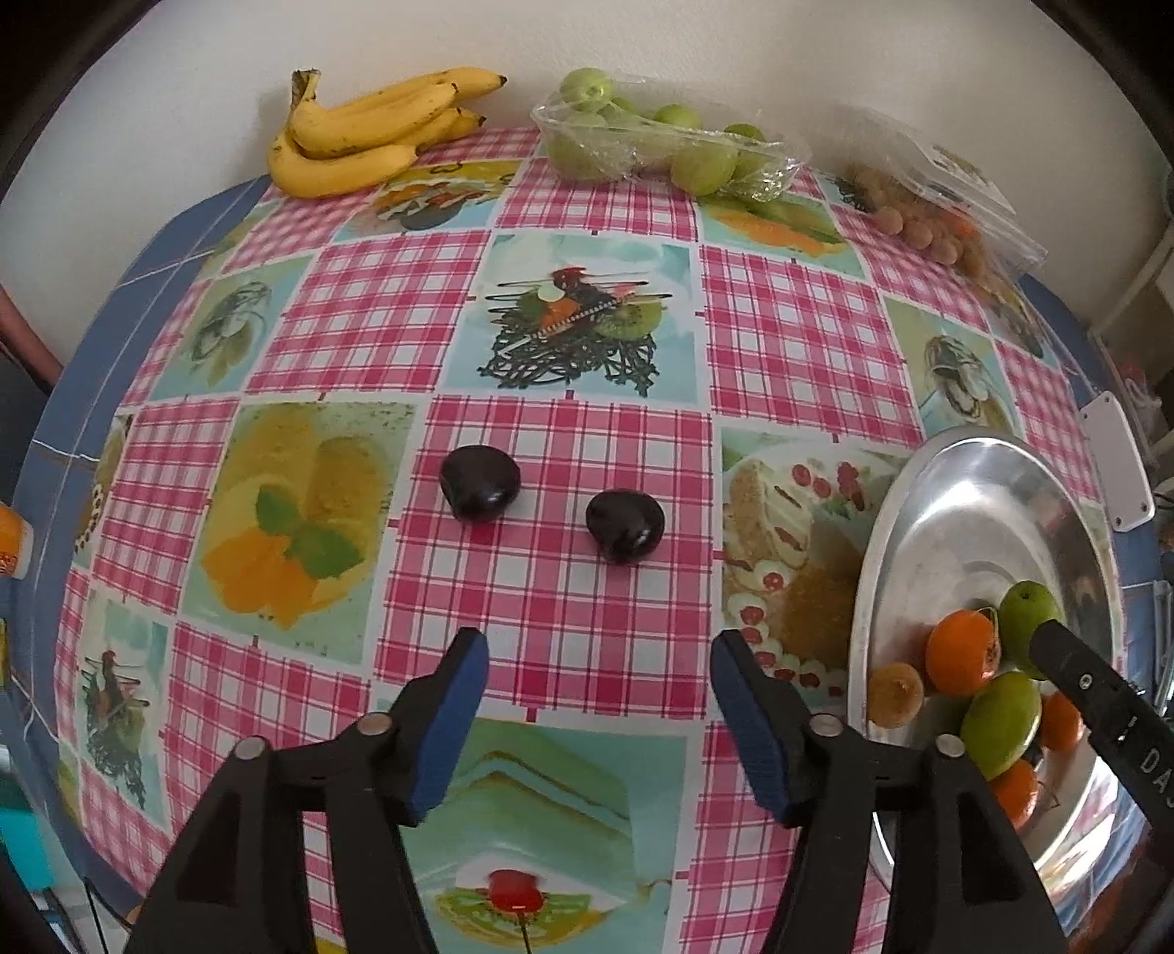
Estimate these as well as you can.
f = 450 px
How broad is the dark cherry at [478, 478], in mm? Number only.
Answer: 28
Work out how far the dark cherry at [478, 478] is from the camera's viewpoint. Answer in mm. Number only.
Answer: 150
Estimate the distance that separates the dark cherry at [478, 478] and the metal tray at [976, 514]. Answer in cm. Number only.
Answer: 23.7
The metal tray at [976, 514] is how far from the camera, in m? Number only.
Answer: 0.171
